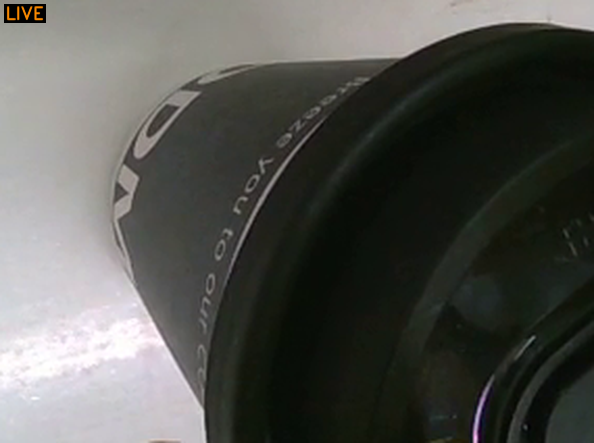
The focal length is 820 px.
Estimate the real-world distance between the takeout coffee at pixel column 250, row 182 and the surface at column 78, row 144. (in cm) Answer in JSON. {"value_cm": 8.9}
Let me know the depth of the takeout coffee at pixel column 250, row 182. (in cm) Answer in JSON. {"value_cm": 10.9}
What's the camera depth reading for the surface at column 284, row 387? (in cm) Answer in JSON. {"value_cm": 9.7}
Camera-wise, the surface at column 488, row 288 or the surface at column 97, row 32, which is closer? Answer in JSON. {"value": "surface at column 488, row 288"}
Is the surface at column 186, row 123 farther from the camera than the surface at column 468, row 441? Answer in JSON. {"value": true}
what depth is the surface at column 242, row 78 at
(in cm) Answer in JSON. {"value_cm": 16.2}
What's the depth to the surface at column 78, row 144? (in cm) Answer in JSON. {"value_cm": 18.5}
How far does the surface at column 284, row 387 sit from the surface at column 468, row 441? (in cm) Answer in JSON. {"value_cm": 2.2}
